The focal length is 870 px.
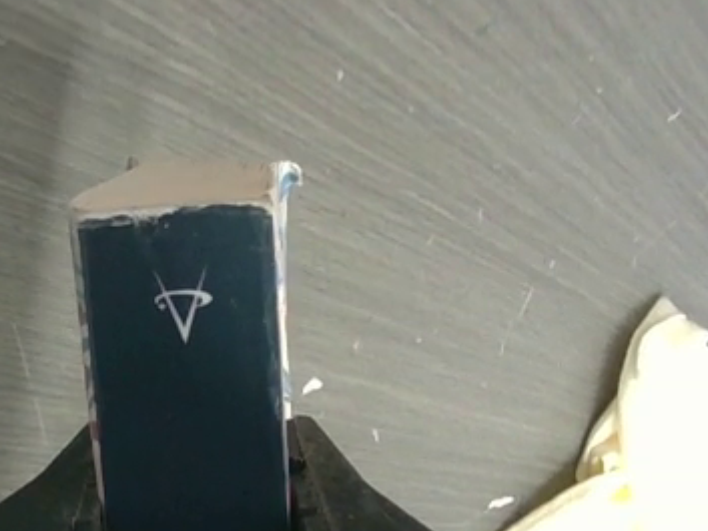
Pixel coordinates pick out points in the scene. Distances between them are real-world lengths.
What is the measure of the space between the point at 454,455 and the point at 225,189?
40.8 centimetres

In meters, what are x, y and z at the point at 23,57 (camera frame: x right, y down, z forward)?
(-0.089, -0.056, 0.227)

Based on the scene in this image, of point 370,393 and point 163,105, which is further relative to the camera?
point 370,393

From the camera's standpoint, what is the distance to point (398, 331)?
40.3 centimetres

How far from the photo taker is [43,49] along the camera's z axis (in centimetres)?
23.0

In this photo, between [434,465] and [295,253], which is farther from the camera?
[434,465]

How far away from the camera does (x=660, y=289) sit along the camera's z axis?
0.60 meters

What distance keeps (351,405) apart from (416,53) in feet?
0.52

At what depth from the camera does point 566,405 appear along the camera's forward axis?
0.57 metres

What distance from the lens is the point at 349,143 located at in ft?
1.09

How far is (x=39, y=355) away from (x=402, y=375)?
0.655 feet

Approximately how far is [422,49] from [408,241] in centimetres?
8.2

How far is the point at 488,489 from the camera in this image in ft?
1.76

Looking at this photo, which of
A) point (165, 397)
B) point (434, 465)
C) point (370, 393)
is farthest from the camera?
point (434, 465)

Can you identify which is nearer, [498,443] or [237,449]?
[237,449]

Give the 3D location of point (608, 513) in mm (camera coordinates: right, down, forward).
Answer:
(169, 168, 604)

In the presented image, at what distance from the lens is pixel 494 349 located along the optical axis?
47.5cm

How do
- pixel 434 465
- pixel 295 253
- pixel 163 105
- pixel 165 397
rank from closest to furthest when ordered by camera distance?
pixel 165 397 < pixel 163 105 < pixel 295 253 < pixel 434 465

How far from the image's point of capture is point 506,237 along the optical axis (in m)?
0.44

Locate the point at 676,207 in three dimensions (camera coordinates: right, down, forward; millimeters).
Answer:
(193, -34, 567)

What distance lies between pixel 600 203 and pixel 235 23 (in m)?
0.28

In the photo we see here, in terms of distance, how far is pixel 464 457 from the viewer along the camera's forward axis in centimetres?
49.8

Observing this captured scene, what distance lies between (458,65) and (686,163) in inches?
9.62
